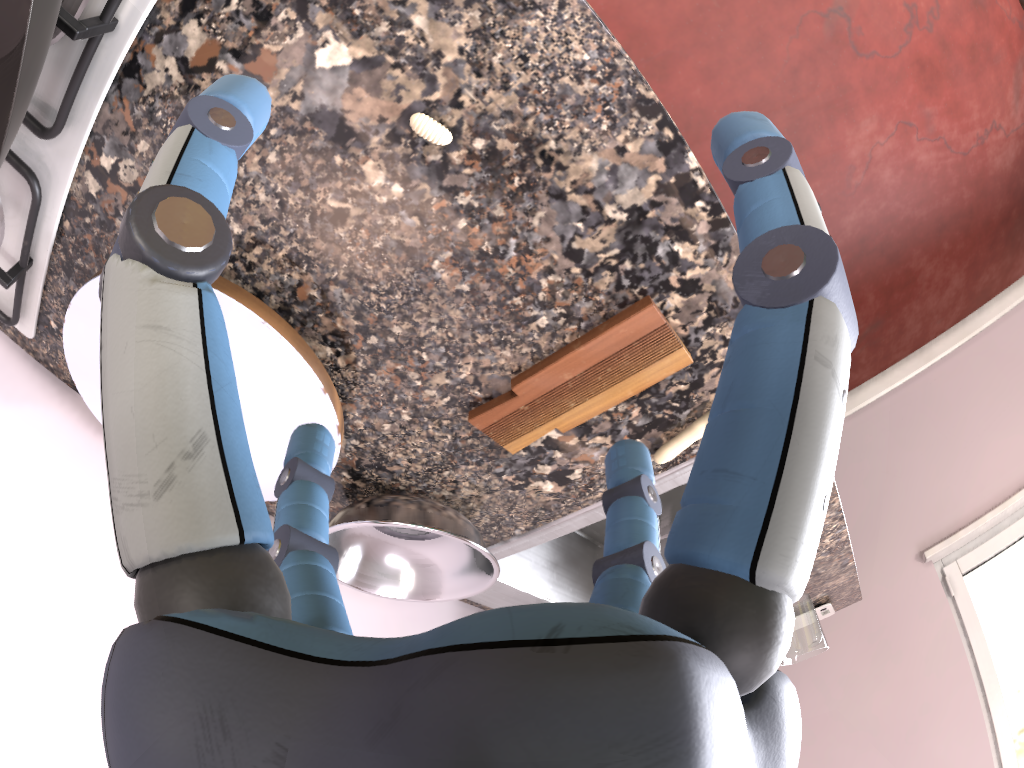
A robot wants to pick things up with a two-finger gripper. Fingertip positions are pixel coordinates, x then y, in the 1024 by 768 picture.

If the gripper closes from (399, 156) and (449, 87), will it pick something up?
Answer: Yes

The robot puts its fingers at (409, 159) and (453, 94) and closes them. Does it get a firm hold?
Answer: Yes

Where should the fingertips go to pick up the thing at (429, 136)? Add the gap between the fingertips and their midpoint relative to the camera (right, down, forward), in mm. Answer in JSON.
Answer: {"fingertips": [[416, 149], [447, 105]], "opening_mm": 34, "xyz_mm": [-48, -153, 257]}

